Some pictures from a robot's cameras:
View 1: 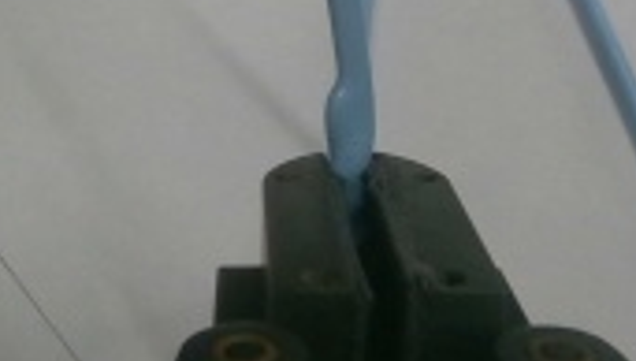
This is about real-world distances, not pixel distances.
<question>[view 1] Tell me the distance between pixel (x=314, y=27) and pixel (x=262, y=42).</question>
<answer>1.4 cm.</answer>
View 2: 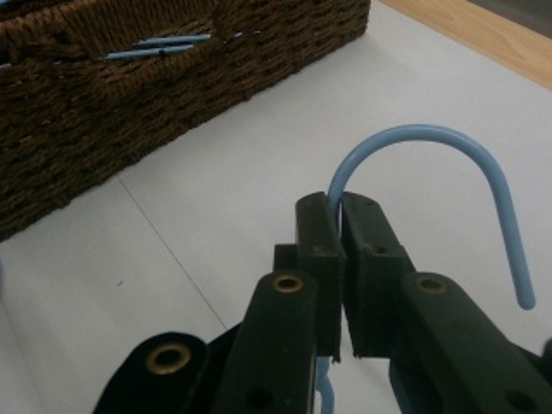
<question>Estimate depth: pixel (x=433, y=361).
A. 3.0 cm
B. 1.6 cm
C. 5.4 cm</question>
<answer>C</answer>
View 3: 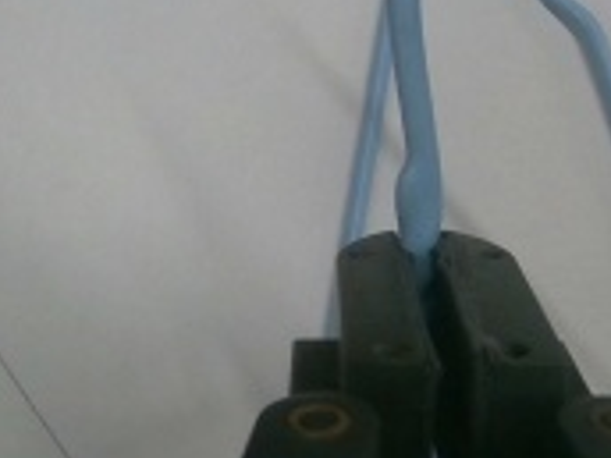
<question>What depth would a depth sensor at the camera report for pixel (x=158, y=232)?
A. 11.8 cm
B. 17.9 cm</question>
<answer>B</answer>
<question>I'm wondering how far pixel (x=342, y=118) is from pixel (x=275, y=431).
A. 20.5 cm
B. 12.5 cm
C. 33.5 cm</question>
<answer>B</answer>
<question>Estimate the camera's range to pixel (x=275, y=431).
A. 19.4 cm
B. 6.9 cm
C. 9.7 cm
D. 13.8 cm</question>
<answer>B</answer>
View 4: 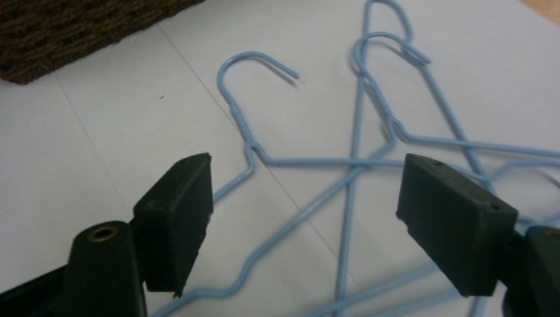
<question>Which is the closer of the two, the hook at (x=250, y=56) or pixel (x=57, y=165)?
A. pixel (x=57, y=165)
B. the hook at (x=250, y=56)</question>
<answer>A</answer>
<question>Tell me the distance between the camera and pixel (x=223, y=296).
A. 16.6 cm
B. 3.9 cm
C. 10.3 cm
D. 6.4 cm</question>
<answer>A</answer>
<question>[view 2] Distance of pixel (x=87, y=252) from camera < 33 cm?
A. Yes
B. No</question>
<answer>A</answer>
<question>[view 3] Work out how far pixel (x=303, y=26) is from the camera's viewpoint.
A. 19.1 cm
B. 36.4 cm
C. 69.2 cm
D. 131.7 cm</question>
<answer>A</answer>
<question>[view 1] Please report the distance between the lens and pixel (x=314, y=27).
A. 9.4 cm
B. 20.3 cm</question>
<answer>B</answer>
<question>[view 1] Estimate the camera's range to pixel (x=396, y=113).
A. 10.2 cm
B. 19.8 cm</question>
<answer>B</answer>
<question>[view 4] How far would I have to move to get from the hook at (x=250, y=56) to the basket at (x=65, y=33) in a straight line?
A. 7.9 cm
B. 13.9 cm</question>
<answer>B</answer>
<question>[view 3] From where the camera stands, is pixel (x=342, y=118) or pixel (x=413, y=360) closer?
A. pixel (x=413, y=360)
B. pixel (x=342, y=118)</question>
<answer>A</answer>
